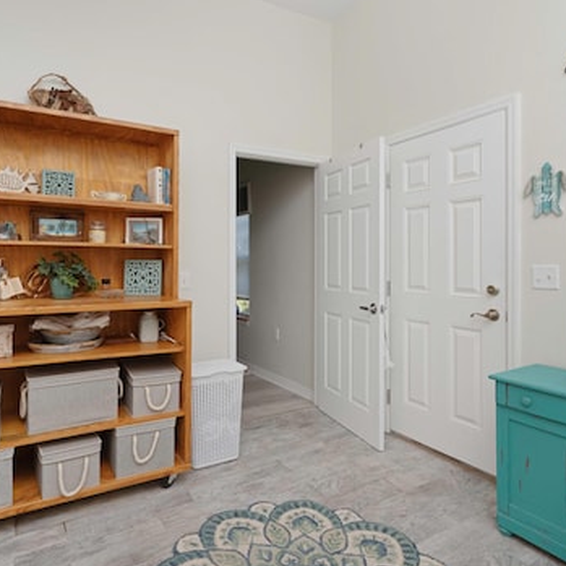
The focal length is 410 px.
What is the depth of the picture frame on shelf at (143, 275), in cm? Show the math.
Opposite edges: (122, 277), (163, 277)
Physical span ≈ 24.8 cm
Apparent span = 163 - 122 = 41 px
Depth = focal length * physical span / apparent span = 410 * 24.8 / 41 = 248.0 cm
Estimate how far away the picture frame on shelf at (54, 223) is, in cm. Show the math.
Opposite edges: (31, 226), (83, 226)
Physical span ≈ 29.4 cm
Apparent span = 83 - 31 = 52 px
Depth = focal length * physical span / apparent span = 410 * 29.4 / 52 = 231.8 cm
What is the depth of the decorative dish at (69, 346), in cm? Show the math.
Opposite edges: (28, 348), (102, 343)
Physical span ≈ 37.2 cm
Apparent span = sqrt((102 - 28)^2 + (348 - 343)^2) = 74 px
Depth = focal length * physical span / apparent span = 410 * 37.2 / 74 = 206.1 cm
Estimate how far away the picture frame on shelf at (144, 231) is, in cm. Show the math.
Opposite edges: (125, 231), (163, 231)
Physical span ≈ 23.7 cm
Apparent span = 163 - 125 = 38 px
Depth = focal length * physical span / apparent span = 410 * 23.7 / 38 = 255.7 cm
